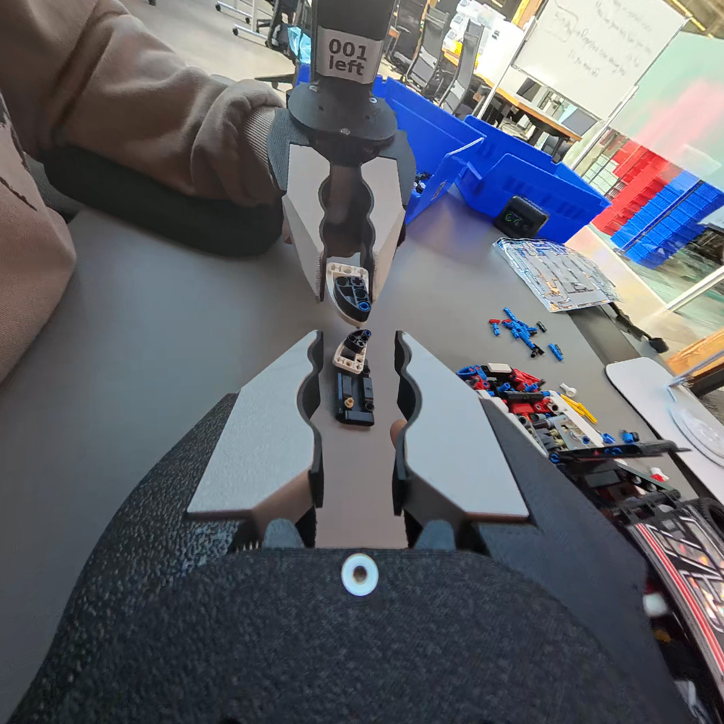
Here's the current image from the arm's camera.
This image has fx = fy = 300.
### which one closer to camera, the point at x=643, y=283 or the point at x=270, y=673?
point at x=270, y=673

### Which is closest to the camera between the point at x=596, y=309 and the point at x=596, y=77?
point at x=596, y=309

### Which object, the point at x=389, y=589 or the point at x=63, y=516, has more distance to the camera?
point at x=63, y=516

